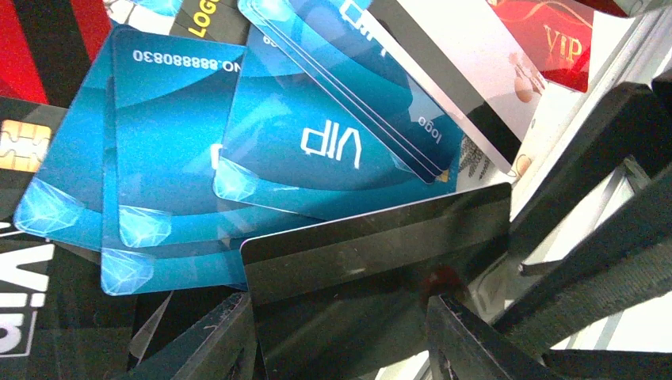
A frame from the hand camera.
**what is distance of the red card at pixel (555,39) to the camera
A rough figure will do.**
16 centimeters

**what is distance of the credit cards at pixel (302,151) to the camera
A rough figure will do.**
10 centimeters

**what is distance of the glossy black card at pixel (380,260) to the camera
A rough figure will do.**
10 centimeters

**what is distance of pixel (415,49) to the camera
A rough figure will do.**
12 centimeters

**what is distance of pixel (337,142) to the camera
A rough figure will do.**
11 centimeters

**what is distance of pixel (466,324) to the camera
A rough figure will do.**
7 centimeters

